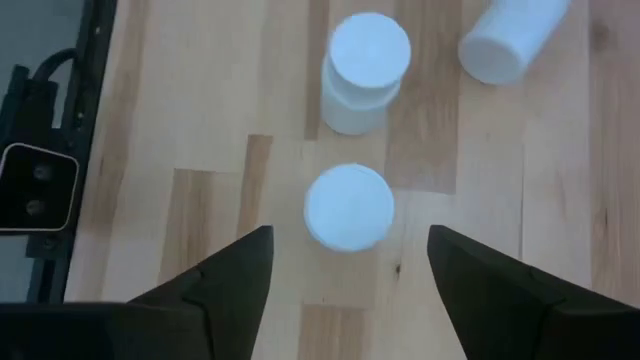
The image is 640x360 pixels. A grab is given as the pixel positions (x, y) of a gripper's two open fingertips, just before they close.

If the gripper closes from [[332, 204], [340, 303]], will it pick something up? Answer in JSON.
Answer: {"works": false, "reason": "finger_hits_object"}

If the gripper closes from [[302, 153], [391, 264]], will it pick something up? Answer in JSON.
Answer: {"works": true}

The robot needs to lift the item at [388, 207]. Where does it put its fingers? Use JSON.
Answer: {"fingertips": [[319, 157], [366, 266]]}

